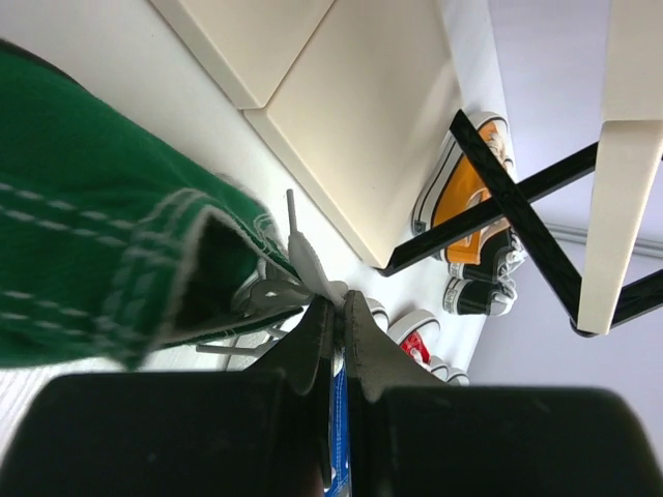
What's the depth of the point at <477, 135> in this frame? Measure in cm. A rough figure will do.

roughly 48 centimetres

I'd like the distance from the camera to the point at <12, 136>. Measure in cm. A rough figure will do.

roughly 16 centimetres

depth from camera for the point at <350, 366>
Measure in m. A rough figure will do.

roughly 0.08 metres

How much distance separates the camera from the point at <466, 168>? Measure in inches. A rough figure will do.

roughly 21 inches

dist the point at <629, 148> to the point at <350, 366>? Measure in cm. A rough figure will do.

roughly 15 centimetres

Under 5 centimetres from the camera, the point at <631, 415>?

yes

